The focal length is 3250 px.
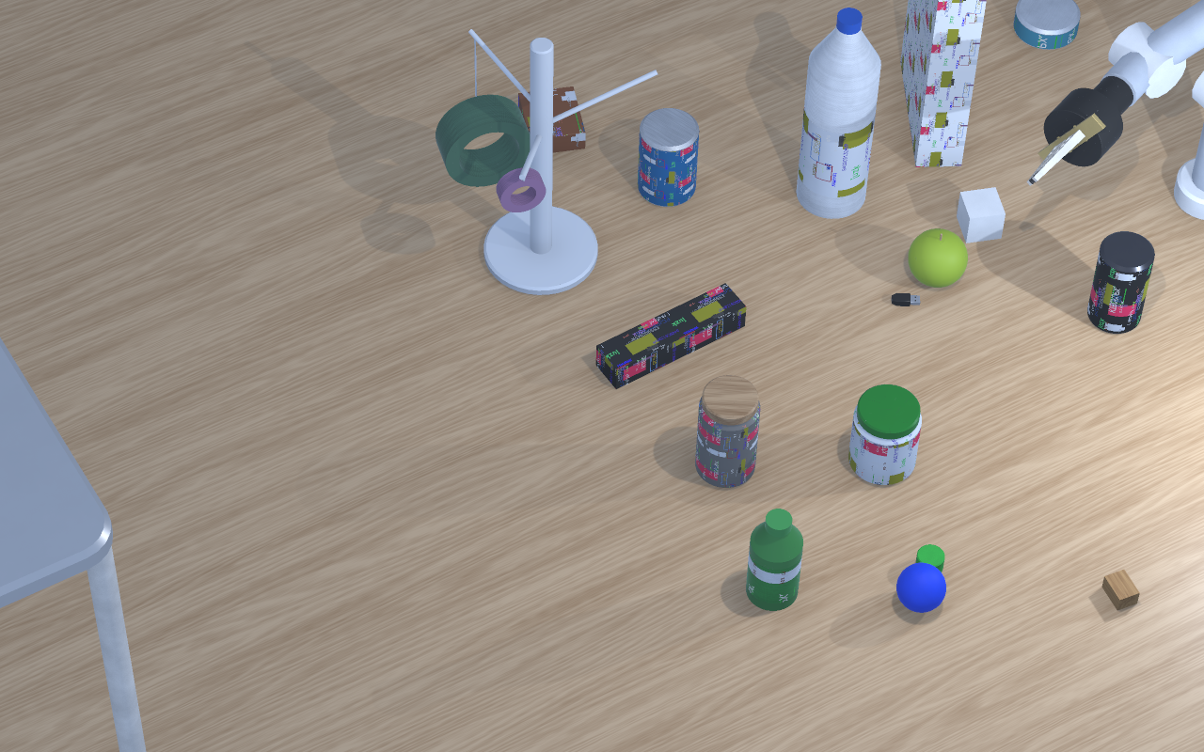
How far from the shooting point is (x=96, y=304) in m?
3.970

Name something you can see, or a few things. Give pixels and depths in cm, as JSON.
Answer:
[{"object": "jar", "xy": [727, 431], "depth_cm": 371.8}, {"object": "block", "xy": [980, 214], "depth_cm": 402.7}]

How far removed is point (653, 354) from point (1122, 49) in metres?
0.686

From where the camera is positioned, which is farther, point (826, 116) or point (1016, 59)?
point (1016, 59)

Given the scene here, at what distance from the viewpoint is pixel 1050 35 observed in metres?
4.252

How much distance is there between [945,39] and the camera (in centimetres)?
396.2

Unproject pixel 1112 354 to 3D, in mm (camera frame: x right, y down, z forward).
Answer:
(621, -26, 3947)

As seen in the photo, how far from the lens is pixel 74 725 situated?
3.583 meters

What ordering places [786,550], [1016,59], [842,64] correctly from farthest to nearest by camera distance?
[1016,59] → [842,64] → [786,550]

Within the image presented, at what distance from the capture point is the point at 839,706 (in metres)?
3.616

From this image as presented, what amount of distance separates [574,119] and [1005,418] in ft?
2.269

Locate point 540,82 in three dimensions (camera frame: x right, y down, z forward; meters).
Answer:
(-0.072, -0.343, 3.781)

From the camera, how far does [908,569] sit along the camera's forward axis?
3.677 m

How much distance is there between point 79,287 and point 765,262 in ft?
2.777

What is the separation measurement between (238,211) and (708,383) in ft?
2.309

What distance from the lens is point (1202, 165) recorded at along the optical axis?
159.29 inches

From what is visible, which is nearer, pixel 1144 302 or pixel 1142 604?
pixel 1142 604

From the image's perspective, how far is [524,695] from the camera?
11.871 ft
